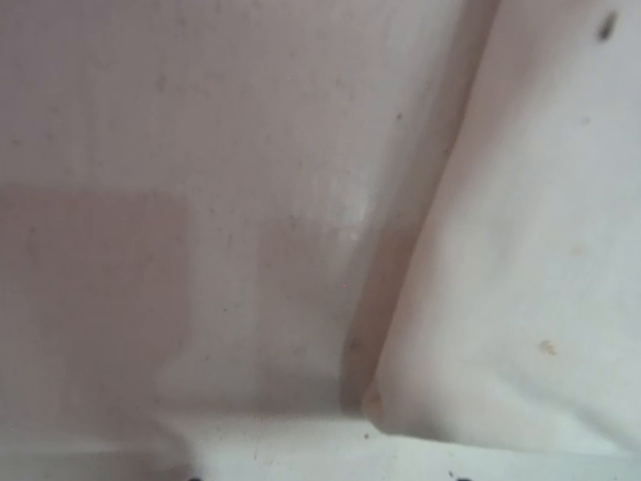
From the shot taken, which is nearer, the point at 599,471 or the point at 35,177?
the point at 35,177

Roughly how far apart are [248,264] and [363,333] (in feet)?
0.098

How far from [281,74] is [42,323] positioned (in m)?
0.059

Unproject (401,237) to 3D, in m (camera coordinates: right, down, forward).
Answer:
(0.016, 0.000, 0.082)

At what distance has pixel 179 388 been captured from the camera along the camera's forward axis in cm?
8.7

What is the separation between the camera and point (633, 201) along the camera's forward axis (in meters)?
0.078

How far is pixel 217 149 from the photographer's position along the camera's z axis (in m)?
0.069

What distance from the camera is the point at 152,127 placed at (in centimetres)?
6.6

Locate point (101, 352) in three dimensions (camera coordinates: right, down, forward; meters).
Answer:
(-0.042, 0.020, 0.080)

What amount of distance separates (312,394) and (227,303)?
0.103 ft

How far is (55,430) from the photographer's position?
85 millimetres

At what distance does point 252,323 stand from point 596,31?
0.076m

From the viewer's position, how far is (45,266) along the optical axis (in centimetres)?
7.1

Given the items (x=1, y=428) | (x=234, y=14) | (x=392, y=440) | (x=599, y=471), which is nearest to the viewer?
(x=234, y=14)

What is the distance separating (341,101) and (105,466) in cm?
8.9

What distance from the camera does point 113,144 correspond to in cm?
6.5

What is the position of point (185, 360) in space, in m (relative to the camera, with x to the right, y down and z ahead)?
(-0.028, 0.023, 0.085)

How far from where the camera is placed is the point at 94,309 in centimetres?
7.6

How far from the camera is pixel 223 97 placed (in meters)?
0.066

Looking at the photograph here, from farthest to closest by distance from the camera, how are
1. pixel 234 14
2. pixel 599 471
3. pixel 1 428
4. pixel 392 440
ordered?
pixel 599 471 → pixel 392 440 → pixel 1 428 → pixel 234 14

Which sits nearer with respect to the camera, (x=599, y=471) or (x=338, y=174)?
(x=338, y=174)
